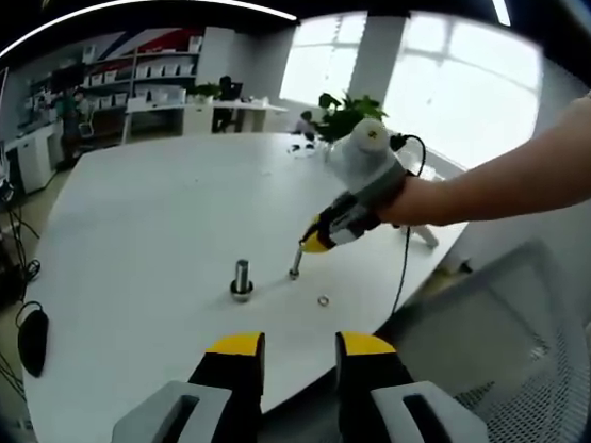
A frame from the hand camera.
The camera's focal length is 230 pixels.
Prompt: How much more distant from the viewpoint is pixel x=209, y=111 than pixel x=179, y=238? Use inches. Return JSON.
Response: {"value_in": 86.9}

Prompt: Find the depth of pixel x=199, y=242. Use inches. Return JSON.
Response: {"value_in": 16.0}

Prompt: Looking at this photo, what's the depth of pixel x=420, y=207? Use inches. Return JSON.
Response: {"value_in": 8.8}

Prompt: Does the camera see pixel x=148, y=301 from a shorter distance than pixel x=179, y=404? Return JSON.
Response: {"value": false}

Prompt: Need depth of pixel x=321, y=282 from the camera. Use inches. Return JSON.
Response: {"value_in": 15.2}

